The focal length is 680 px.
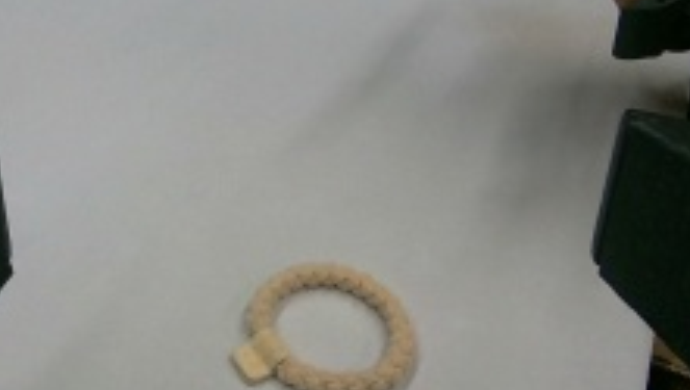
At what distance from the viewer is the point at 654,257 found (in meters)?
0.090

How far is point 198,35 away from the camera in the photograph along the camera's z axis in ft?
1.307

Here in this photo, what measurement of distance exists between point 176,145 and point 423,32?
0.184 metres

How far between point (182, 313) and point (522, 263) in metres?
0.137

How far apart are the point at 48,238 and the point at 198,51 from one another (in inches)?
6.37

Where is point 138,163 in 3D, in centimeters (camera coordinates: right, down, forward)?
(-9.5, -1.4, 30.4)

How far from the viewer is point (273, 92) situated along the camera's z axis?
1.179 ft

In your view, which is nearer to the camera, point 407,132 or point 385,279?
point 385,279

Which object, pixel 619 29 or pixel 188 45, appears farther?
pixel 188 45

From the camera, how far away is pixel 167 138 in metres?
0.321

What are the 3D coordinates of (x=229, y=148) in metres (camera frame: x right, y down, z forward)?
(-0.056, -0.022, 0.320)

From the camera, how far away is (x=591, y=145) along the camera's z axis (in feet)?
1.156

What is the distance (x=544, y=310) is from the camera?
267 millimetres

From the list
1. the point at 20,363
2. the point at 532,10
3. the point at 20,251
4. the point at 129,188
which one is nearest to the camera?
the point at 20,363

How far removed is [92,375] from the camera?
8.65 inches

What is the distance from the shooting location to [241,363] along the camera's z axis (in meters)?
0.228

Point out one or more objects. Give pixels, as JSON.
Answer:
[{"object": "ring", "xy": [329, 329]}]

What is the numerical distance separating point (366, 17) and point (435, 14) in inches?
1.80
